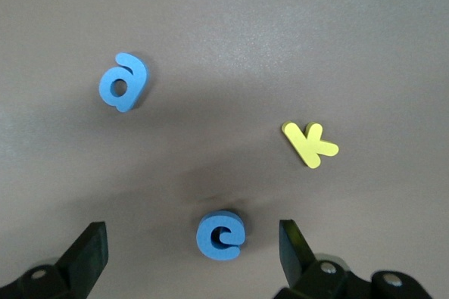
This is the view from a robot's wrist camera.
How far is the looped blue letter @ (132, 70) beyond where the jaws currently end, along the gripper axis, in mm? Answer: The looped blue letter @ (132, 70) lies ahead of the gripper tips, along the gripper axis, by 21 millimetres.
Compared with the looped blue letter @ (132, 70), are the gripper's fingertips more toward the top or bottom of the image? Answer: The gripper's fingertips are closer to the bottom edge than the looped blue letter @ (132, 70).
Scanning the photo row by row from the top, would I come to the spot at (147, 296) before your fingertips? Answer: No.
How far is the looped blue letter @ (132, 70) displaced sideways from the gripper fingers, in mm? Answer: Measured sideways from the fingers, the position of the looped blue letter @ (132, 70) is 37 millimetres left.
